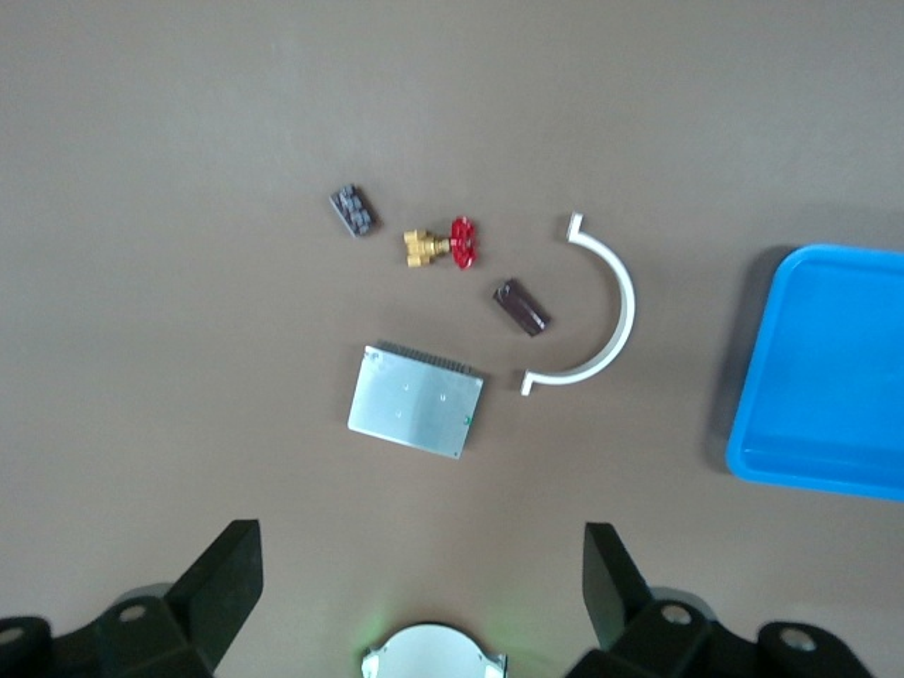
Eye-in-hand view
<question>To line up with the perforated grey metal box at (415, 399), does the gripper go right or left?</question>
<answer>left</answer>
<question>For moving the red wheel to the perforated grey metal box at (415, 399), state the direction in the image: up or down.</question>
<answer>down</answer>
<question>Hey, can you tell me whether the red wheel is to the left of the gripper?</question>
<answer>no</answer>
